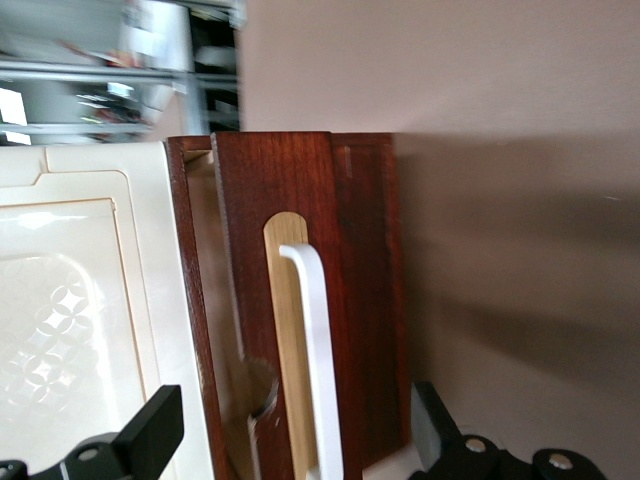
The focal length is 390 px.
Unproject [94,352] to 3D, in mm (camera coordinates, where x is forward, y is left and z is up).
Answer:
(279, 165, -78)

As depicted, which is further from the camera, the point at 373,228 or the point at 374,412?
the point at 374,412

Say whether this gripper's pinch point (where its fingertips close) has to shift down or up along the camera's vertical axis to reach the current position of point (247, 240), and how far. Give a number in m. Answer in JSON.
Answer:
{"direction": "up", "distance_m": 0.056}

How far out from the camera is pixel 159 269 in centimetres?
29.2

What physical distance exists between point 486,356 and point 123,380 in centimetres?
28.1

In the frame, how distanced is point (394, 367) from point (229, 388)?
175 mm

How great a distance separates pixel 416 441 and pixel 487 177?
0.669 ft

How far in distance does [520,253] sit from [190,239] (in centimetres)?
24.0

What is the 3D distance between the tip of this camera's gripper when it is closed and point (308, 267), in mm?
79

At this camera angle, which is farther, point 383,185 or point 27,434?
point 383,185

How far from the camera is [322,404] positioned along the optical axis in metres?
0.244

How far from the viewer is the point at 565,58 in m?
0.222

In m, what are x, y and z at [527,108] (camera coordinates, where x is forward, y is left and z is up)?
(0.246, -0.131, 0.087)

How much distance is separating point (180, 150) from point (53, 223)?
9.7 centimetres

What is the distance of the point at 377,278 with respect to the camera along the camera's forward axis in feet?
1.268

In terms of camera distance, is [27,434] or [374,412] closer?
[27,434]

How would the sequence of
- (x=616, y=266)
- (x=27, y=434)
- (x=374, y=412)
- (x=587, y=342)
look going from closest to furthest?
(x=616, y=266) < (x=587, y=342) < (x=27, y=434) < (x=374, y=412)

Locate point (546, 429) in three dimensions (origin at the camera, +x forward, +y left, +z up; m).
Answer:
(0.270, -0.157, -0.129)

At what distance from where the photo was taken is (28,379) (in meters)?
0.262

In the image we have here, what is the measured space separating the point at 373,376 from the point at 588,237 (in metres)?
0.245

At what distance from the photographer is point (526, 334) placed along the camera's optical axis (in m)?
0.273

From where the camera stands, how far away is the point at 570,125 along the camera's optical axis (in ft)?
0.738

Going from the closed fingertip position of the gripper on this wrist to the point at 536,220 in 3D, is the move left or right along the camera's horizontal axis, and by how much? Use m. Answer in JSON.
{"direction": "right", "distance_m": 0.152}

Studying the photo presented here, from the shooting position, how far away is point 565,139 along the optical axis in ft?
0.750

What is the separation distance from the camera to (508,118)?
10.16 inches

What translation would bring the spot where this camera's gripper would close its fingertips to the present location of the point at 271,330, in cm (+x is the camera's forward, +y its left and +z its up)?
(9.5, 2.2, -0.4)

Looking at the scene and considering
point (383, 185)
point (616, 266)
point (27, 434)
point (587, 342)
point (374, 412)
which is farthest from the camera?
point (374, 412)
